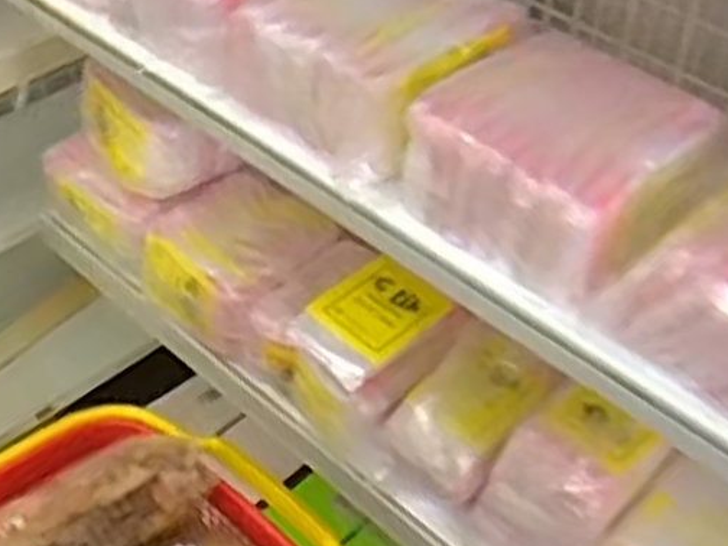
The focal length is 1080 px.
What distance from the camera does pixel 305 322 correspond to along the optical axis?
98.3cm

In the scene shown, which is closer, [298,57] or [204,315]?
[298,57]

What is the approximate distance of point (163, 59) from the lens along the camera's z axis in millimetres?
894

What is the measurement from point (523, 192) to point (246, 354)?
0.474m

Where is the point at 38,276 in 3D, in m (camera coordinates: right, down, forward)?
(-0.490, 0.002, 1.666)

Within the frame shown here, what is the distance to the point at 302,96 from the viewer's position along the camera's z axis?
0.795 metres

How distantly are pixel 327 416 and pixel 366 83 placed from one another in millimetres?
373

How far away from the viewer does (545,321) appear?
2.292ft

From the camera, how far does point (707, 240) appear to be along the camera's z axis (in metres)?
0.632

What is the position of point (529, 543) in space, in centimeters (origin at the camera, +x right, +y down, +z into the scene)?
(13.7, 22.1, 90.3)

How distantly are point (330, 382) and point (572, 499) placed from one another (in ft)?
0.823

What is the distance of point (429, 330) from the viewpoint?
3.316 ft

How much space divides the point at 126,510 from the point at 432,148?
0.293 metres

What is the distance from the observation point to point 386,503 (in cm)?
100.8

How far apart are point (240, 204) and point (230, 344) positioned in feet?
0.509

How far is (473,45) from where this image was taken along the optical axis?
0.787m

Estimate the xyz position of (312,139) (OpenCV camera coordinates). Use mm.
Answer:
(-38, -101, 812)

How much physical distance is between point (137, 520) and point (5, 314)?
1.069 metres

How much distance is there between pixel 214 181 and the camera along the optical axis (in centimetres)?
116.3
